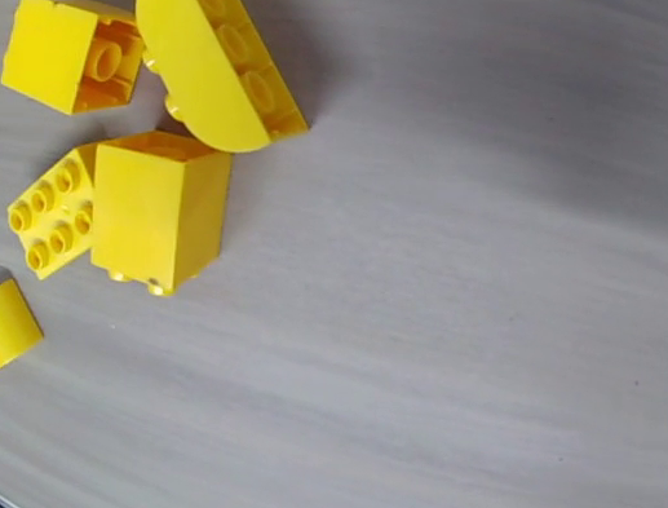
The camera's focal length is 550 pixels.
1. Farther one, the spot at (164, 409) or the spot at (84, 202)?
The spot at (164, 409).
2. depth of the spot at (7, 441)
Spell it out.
Ten inches.
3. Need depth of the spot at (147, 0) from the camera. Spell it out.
Five inches.
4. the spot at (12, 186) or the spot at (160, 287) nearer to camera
The spot at (160, 287).
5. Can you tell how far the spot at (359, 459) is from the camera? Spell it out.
Eight inches.
